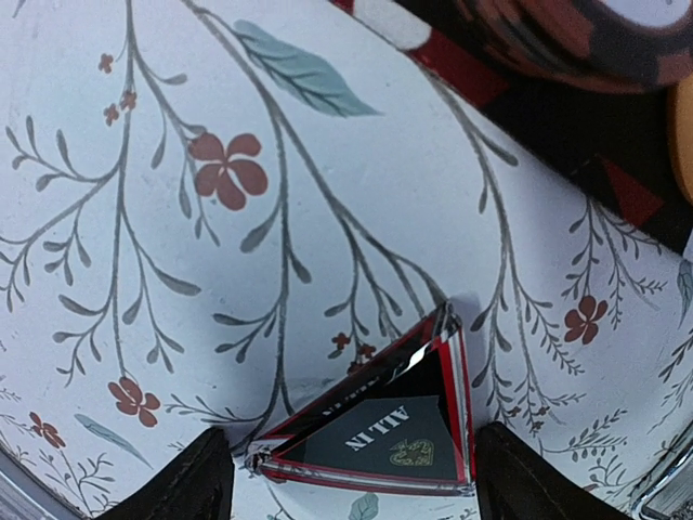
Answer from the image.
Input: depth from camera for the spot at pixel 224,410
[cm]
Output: ~8.7 cm
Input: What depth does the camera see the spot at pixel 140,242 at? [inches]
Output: ~2.7 in
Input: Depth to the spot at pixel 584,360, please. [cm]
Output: ~8.3 cm
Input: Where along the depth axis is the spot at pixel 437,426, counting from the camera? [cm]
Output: ~8.3 cm
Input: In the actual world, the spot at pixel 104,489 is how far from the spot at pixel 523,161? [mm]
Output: ~187 mm
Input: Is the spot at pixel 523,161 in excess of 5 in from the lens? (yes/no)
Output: no
